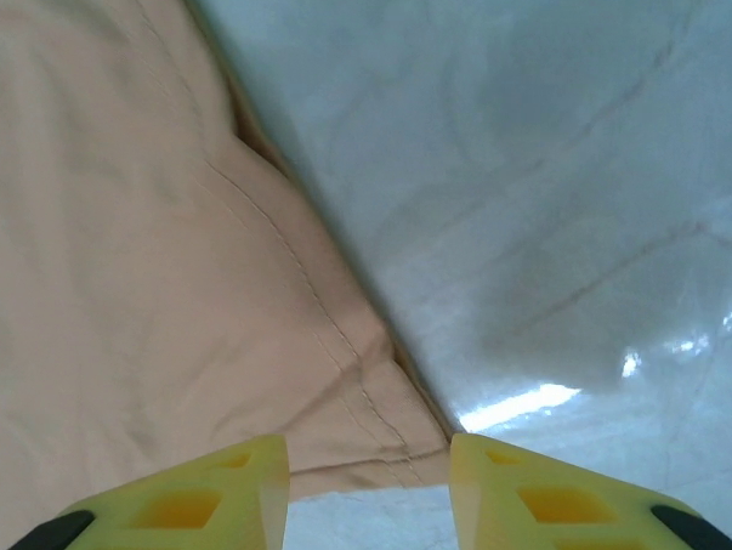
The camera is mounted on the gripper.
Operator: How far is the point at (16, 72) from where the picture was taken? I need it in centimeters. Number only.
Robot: 12.1
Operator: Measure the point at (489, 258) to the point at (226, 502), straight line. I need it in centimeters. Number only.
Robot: 6.5
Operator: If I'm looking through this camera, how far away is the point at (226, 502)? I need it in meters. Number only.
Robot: 0.065
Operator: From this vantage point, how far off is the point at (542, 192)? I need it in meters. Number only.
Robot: 0.089
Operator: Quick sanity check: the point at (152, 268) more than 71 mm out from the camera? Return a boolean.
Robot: true
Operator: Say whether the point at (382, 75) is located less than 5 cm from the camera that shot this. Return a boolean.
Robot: false
